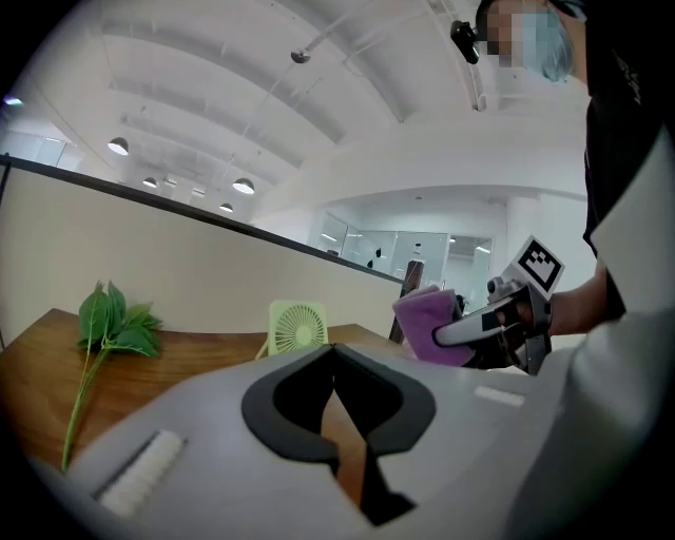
Find the distance between point <321, 140> and the camera.
A. 174 cm B. 300 cm
B

Has point <249, 148> got more than 600 cm of space between it and the camera?
A. Yes B. No
B

What's the distance from my viewpoint to point <471, 209>?
A. 270 cm B. 142 cm
A

Report the depth value at point <225, 367>.
A. 45 cm B. 12 cm C. 23 cm
C

If I'm looking through this camera, how far away is point <238, 188>?
A. 157 cm B. 626 cm C. 313 cm
C

What depth does the camera see point <404, 259> at?
A. 195 cm B. 379 cm
B

What distance is point <397, 258> from the camera at?
A. 815 cm B. 1697 cm C. 188 cm D. 392 cm
D

